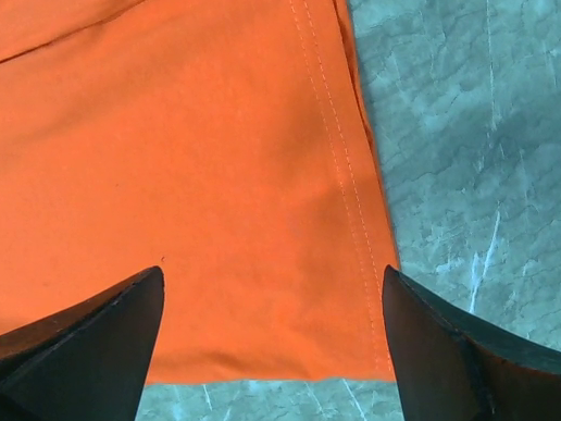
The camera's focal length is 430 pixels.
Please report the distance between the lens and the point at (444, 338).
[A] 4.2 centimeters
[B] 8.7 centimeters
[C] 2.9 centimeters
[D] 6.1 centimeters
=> [B] 8.7 centimeters
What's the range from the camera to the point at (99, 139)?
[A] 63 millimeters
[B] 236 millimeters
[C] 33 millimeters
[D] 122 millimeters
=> [B] 236 millimeters
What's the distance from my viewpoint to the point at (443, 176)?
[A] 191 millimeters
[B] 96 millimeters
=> [A] 191 millimeters
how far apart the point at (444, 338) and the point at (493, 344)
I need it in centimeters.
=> 1.0 centimeters
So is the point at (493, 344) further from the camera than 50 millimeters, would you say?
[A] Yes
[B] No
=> [A] Yes
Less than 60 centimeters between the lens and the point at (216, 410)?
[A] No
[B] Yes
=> [B] Yes
